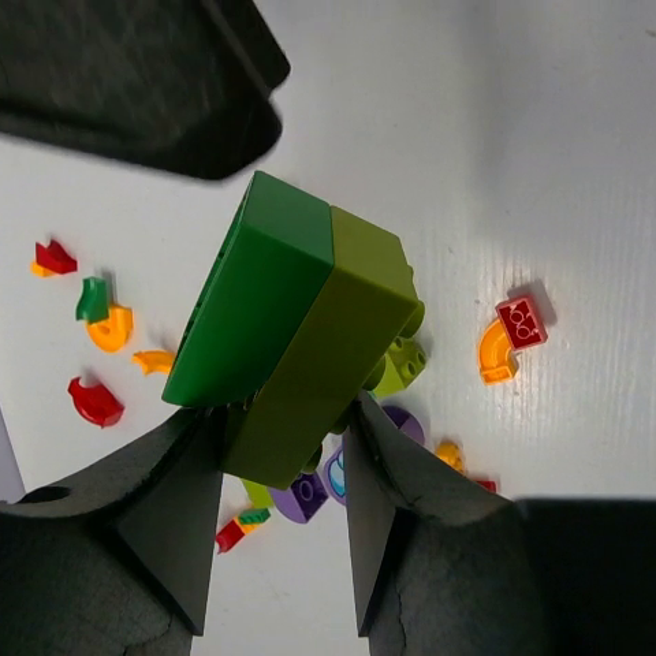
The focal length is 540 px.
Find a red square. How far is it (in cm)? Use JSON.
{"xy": [520, 317], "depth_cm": 25.6}
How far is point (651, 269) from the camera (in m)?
0.235
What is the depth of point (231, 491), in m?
0.424
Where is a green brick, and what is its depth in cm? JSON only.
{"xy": [274, 263], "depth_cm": 10.0}
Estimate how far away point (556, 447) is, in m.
0.281
